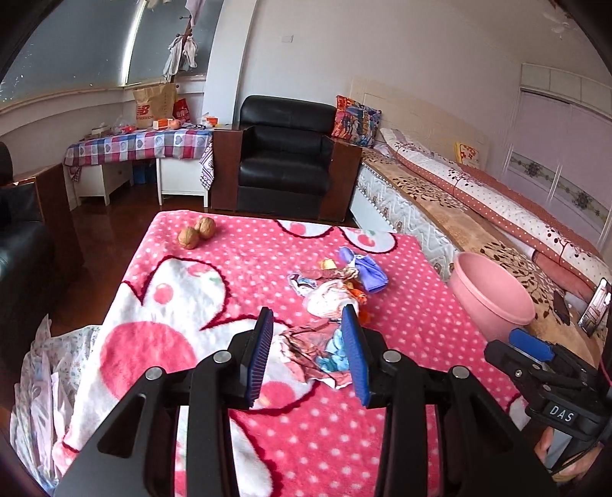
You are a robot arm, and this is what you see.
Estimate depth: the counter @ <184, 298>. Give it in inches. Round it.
10 inches from the camera.
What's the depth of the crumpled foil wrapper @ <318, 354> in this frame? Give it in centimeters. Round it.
That's 21 centimeters.
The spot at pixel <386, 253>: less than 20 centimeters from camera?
no
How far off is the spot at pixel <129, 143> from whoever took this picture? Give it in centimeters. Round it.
Depth: 108 centimeters.
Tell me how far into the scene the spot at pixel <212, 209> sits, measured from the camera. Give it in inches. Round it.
The spot at pixel <212, 209> sits about 57 inches away.
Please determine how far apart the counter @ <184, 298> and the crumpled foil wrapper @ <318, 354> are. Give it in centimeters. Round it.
17 centimeters
